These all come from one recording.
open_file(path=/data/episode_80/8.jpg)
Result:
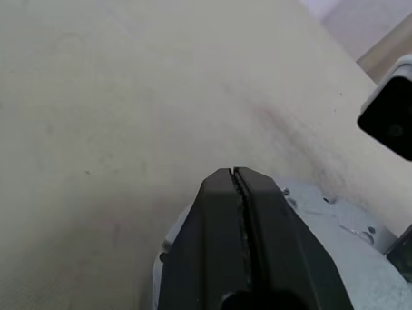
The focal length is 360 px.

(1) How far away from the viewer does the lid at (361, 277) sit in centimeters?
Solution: 9.7 centimetres.
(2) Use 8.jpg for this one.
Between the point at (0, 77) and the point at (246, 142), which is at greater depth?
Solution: The point at (246, 142).
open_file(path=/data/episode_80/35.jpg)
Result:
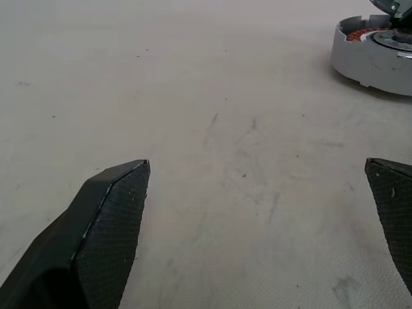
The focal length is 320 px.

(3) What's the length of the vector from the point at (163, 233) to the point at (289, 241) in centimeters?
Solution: 4.5 centimetres.
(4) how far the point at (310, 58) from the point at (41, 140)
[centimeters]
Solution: 19.8 centimetres.
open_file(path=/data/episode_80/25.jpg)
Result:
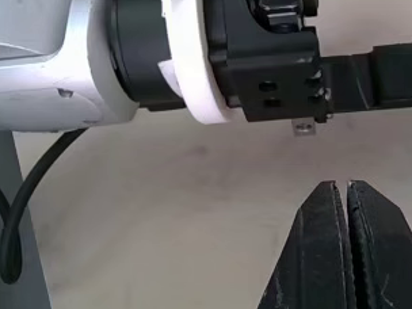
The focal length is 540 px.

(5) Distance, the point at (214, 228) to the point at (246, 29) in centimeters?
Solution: 11.2 centimetres.
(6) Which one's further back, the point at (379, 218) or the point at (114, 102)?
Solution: The point at (114, 102).
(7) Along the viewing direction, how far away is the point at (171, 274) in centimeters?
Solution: 23.7 centimetres.
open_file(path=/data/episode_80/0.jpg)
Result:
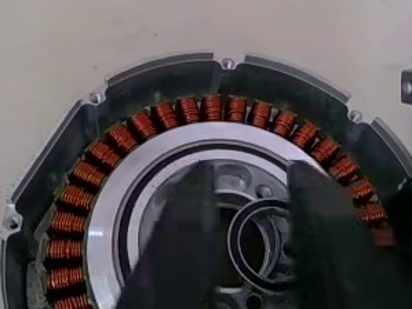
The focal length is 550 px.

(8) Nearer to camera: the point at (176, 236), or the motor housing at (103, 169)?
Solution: The point at (176, 236).
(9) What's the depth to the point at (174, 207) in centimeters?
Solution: 8.5 centimetres.
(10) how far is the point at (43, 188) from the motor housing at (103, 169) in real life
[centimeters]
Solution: 1.4 centimetres.
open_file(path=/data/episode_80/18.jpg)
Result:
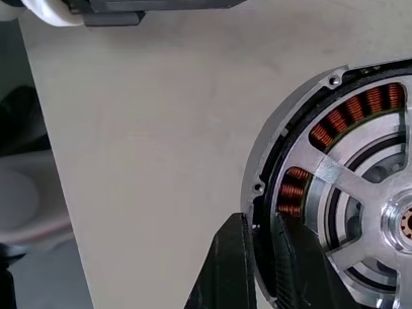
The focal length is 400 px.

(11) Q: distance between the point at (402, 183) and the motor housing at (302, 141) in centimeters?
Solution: 2.5 centimetres.
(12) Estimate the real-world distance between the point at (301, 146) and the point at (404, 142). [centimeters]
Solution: 2.5 centimetres.
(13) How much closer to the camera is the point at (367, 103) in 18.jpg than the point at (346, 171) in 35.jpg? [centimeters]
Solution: 4.4 centimetres.
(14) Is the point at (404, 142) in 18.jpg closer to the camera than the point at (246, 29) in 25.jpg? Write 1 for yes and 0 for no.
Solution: 1
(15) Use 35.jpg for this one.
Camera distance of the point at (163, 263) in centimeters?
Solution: 10.7 centimetres.
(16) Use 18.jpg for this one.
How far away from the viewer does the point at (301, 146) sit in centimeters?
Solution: 9.4 centimetres.
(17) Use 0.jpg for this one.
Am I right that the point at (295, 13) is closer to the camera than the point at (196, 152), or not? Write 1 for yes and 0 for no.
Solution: 0
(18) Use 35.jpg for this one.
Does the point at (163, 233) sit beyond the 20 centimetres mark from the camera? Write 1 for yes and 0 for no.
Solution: 0
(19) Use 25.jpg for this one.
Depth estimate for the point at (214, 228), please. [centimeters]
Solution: 24.3 centimetres.
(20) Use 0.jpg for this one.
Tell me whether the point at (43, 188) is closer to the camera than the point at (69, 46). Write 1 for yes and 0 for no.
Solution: 1
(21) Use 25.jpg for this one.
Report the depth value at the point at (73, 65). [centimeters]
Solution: 17.0 centimetres.
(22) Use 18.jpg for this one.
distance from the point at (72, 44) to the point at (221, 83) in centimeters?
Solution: 9.8 centimetres.
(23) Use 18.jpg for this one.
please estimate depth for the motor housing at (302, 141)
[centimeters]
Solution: 9.4 centimetres.
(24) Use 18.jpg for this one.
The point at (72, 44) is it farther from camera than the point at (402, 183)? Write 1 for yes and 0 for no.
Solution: 1
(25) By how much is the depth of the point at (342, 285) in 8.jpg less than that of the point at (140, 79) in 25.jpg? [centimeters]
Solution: 11.5 centimetres.
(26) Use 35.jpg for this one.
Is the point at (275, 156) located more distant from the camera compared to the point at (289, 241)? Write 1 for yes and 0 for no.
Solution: 1
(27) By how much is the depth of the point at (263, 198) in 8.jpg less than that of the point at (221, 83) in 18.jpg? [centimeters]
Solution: 13.0 centimetres.
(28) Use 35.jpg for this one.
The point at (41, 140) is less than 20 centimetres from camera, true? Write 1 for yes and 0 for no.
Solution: 1
